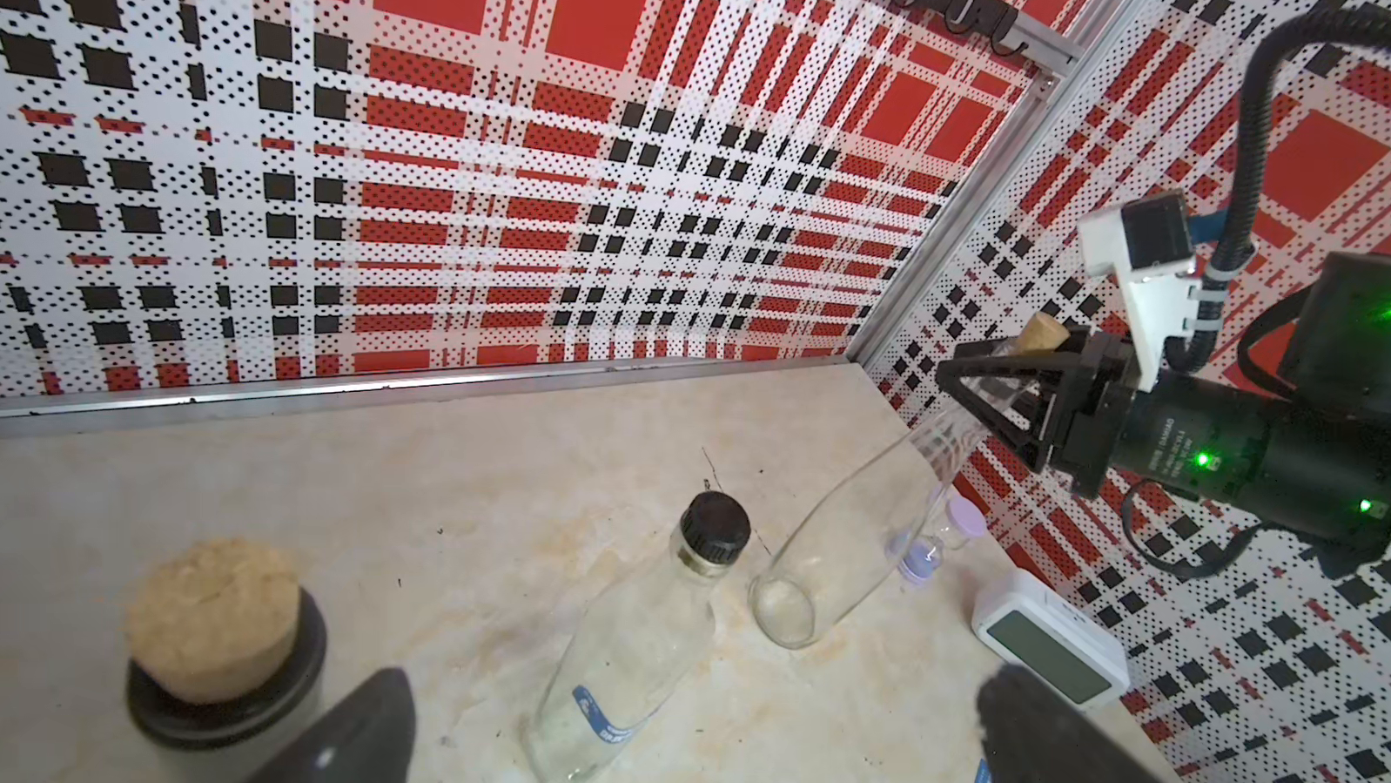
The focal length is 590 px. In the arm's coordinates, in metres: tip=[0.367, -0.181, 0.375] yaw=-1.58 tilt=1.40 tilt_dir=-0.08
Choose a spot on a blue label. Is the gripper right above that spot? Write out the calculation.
Blue label: at (601, 722)
Spot straight below the gripper: below the image
Offset right in the image ≈ 0.038 m
Offset up in the image ≈ 0.091 m
Image right, in the arm's axes = (cos(yaw), sin(yaw)) = (cos(-1.58), sin(-1.58)) = (-0.009, -1.000)
Image up, in the arm's axes = (-sin(yaw), cos(yaw)) = (1.000, -0.009)
Move = offset right * image right + offset up * image up = 0.038 * (-0.009, -1.000) + 0.091 * (1.000, -0.009) = (0.091, -0.039) m
Target = tip + move = (0.367, -0.181) + (0.091, -0.039) = (0.458, -0.220) m
Length of the move = sqrt(0.091^2 + (-0.039)^2) = 0.099 m
Lined up (within 0.02 m)? 0.099 >= 0.02, so no
